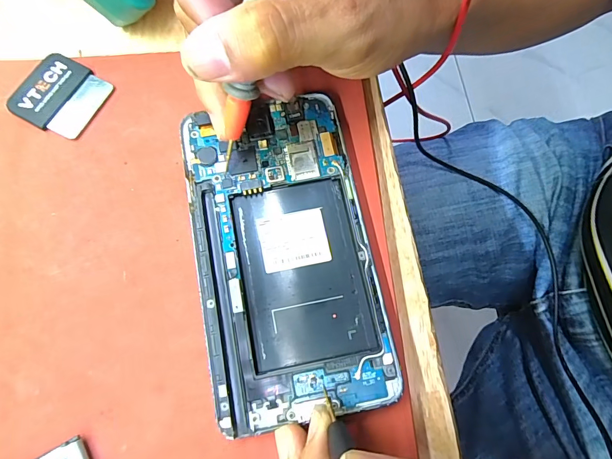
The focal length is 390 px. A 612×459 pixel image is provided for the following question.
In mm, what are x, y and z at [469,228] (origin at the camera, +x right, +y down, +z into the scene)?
(140, -1, 331)

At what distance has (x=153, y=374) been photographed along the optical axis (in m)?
0.164

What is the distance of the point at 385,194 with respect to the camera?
195mm

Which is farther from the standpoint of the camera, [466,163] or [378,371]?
[466,163]

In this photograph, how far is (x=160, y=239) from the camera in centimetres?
18.0

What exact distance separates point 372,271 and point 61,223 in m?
0.147

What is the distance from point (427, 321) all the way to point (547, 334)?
208 millimetres

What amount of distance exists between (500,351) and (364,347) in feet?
0.957

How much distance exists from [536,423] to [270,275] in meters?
0.309

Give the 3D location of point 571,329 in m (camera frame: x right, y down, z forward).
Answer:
(0.225, 0.085, 0.328)

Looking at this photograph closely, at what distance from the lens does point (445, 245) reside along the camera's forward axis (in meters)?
0.334

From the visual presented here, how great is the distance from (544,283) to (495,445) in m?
0.149

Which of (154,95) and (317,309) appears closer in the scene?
(317,309)

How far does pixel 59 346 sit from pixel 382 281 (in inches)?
5.63

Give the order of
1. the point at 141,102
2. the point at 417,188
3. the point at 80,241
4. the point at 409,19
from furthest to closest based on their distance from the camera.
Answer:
the point at 417,188 → the point at 141,102 → the point at 80,241 → the point at 409,19

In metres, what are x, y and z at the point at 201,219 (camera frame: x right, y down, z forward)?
(-0.048, -0.005, 0.178)

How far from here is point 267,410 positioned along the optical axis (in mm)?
159

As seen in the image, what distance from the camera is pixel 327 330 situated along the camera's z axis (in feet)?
0.550

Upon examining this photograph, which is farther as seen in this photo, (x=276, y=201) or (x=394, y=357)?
(x=276, y=201)

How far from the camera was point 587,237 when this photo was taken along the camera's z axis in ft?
1.092

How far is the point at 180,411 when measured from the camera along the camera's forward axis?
0.526 feet

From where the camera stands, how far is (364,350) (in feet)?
0.539

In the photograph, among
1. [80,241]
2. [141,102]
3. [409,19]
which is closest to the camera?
[409,19]
